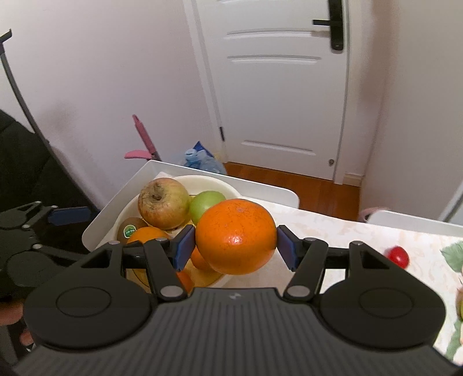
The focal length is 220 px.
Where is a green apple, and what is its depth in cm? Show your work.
Location: (206, 199)
Endpoints: (190, 215), (217, 191)
Span in the image = √((217 - 190)² + (215 - 191)²) = 36 px
True span ≈ 4.7 cm
Distance from the camera = focal length · true span / span in the image = 220 · 4.7 / 36 = 28.7 cm
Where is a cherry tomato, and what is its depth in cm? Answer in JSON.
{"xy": [396, 253], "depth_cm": 19.5}
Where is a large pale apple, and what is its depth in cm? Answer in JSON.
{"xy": [163, 200], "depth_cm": 26.1}
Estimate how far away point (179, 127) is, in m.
1.113
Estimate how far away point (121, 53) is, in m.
0.661
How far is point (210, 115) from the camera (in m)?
1.335
